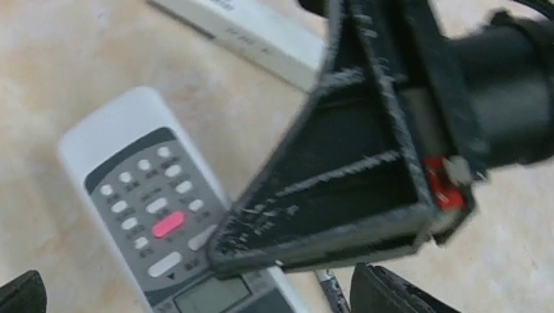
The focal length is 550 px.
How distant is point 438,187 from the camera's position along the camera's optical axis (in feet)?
0.654

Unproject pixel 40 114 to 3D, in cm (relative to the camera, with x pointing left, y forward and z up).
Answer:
(13.4, 30.1, 2.4)

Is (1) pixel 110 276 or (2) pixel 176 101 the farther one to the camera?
(2) pixel 176 101

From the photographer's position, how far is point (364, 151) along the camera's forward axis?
8.42 inches

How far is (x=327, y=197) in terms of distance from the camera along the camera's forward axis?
209mm

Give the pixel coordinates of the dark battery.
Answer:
(338, 297)

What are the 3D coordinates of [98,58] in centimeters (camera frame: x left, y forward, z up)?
(11.0, 33.5, 6.0)

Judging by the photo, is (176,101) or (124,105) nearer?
(124,105)

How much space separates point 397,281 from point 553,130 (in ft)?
0.384

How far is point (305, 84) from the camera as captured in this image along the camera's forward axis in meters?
0.406

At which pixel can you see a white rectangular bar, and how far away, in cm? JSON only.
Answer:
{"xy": [235, 12], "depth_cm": 37.2}

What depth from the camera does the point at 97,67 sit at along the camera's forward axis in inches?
13.05

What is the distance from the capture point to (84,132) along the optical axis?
0.237 metres

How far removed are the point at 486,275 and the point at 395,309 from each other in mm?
344

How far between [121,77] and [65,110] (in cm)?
4.4

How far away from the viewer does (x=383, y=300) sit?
0.132 metres

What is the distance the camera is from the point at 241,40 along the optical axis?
0.380 meters

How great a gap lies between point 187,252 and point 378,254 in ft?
0.259

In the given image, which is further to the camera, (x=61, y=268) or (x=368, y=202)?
(x=61, y=268)

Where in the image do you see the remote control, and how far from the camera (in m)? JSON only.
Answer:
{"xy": [160, 202], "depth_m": 0.220}
